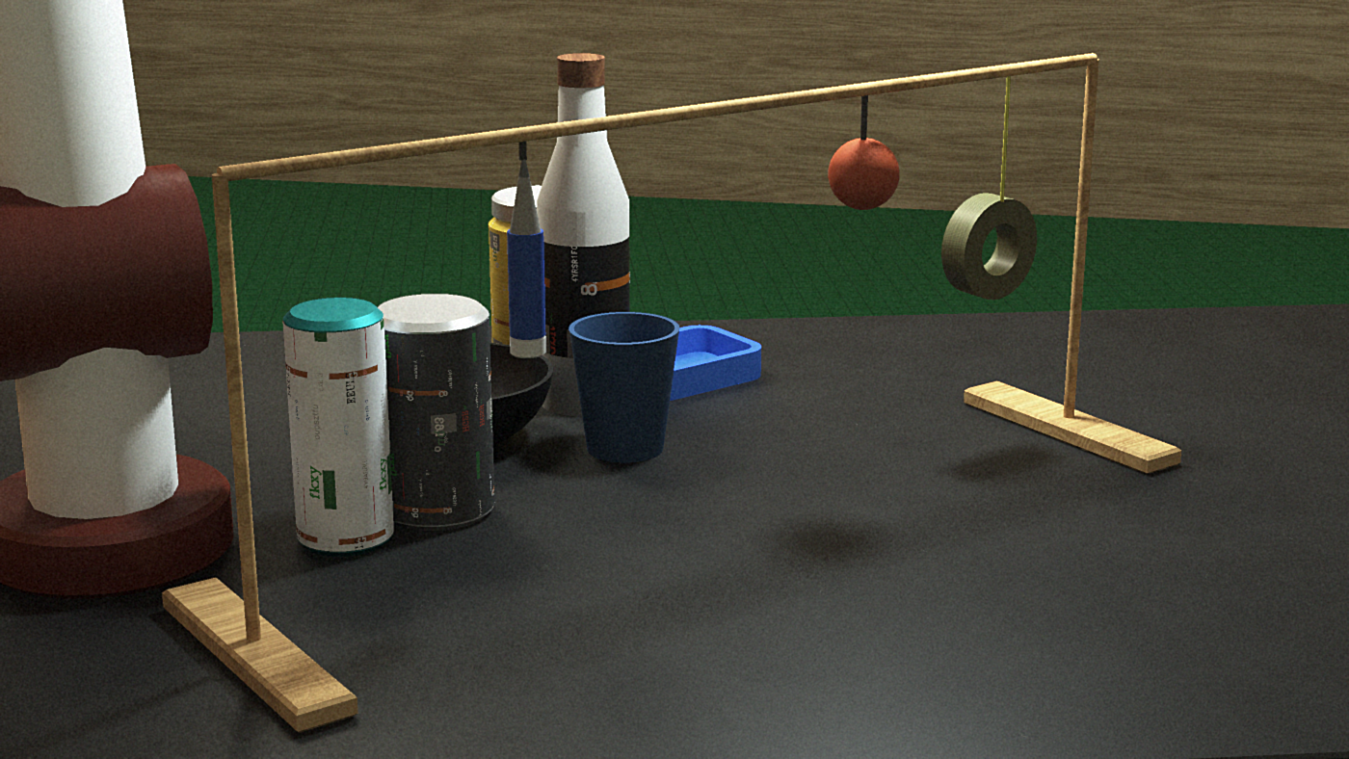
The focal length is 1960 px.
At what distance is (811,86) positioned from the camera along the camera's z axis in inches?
185.74

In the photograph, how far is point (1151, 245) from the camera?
4.43 meters

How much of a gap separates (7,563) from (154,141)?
425.3cm

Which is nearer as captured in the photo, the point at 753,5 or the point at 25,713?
the point at 25,713

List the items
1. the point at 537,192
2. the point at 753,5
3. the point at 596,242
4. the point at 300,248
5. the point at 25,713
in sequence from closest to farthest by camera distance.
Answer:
the point at 25,713 < the point at 596,242 < the point at 537,192 < the point at 300,248 < the point at 753,5

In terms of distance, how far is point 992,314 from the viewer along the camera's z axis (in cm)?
150.9

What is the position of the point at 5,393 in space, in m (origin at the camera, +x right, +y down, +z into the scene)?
(-0.454, 0.009, 1.327)

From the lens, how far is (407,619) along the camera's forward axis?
0.99 m

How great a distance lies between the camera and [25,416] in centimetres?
102.2

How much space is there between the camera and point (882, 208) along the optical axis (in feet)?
15.64

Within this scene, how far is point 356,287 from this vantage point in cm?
409.0

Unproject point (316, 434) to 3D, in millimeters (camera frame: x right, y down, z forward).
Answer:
(-190, 29, 1041)

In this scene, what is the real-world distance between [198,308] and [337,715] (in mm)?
243

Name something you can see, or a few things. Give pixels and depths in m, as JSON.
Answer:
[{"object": "bottle", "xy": [581, 226], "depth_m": 1.244}, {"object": "marker", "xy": [526, 274], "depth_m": 0.971}]

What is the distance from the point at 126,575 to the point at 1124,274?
3430mm

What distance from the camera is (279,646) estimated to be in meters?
0.94

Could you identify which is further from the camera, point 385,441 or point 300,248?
point 300,248

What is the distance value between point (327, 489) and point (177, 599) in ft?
0.34
